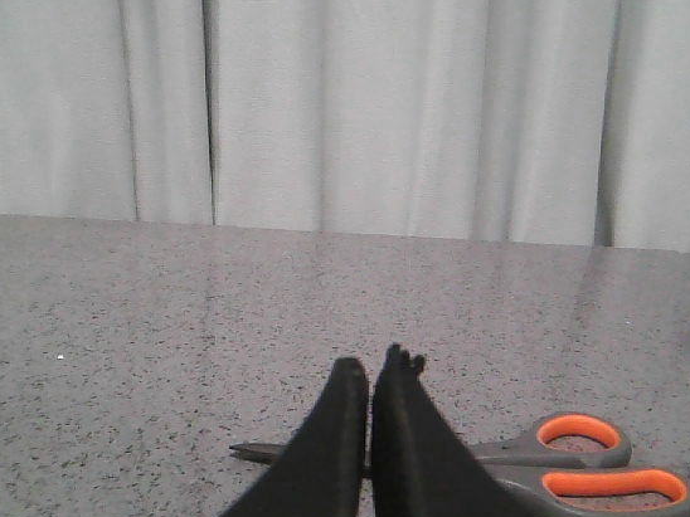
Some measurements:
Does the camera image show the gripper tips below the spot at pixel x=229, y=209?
Yes.

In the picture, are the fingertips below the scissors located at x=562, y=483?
No.

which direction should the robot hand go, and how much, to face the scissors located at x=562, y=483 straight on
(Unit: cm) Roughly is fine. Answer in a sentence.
Shift it 8 cm to the right and 13 cm down.

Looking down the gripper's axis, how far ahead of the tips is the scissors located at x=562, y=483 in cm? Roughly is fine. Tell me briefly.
12 cm ahead.

